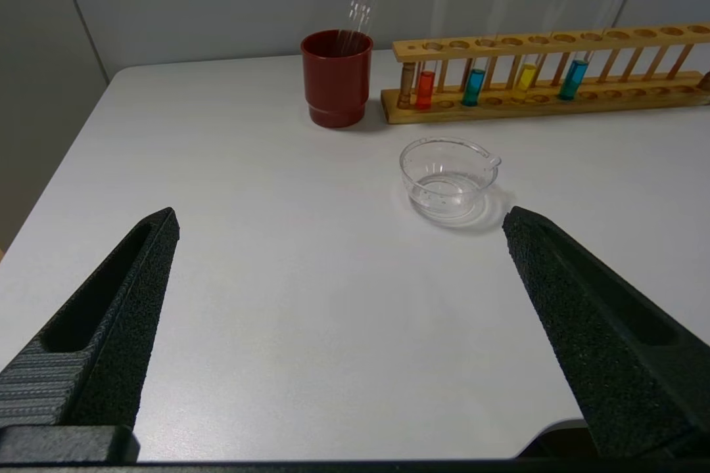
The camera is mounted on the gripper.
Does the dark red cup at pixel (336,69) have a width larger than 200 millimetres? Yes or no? no
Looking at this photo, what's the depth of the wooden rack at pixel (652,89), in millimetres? 502 millimetres
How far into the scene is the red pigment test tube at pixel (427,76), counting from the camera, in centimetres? 49.2 centimetres
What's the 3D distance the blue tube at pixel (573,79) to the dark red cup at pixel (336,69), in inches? 10.8 inches
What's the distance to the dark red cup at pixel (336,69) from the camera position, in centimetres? 45.6 centimetres
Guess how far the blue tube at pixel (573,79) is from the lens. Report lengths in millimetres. 481 millimetres
